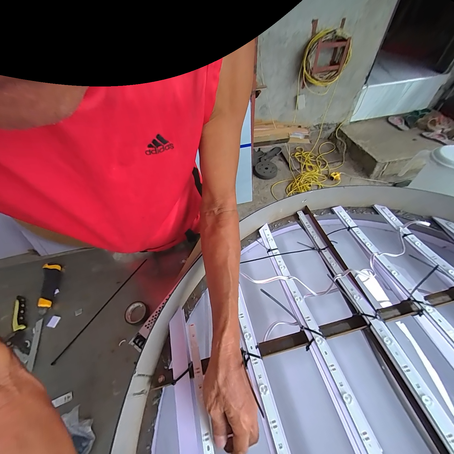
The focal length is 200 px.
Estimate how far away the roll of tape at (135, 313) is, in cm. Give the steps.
Edge pixels: (124, 313), (148, 313)
True size across the line of sight ≈ 5.9 cm
Apparent size = 148 - 124 = 24 px
Distance = focal length × true size / apparent size = 200 × 5.9 / 24 = 49.2 cm
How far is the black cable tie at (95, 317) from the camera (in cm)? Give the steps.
Edge pixels: (144, 261), (51, 365)
True size across the line of sight ≈ 36.3 cm
Apparent size = √((144 - 51)² + (365 - 261)²) = 140 px
Distance = focal length × true size / apparent size = 200 × 36.3 / 140 = 51.9 cm
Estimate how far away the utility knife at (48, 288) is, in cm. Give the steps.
Edge pixels: (52, 263), (44, 314)
True size across the line of sight ≈ 14.4 cm
Apparent size = √((52 - 44)² + (314 - 263)²) = 52 px
Distance = focal length × true size / apparent size = 200 × 14.4 / 52 = 55.4 cm
